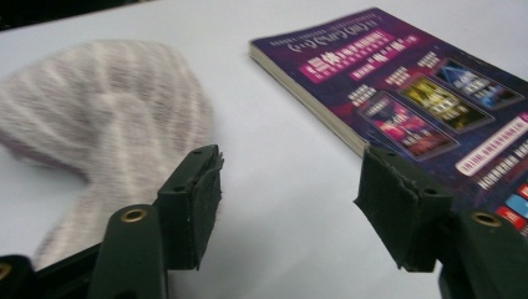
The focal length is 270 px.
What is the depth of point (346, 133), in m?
0.202
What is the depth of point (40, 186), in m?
0.178
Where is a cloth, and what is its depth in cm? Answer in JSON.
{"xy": [106, 117], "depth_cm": 14.0}
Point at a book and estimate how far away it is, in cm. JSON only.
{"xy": [411, 94], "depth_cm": 23.1}
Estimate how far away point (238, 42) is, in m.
0.291
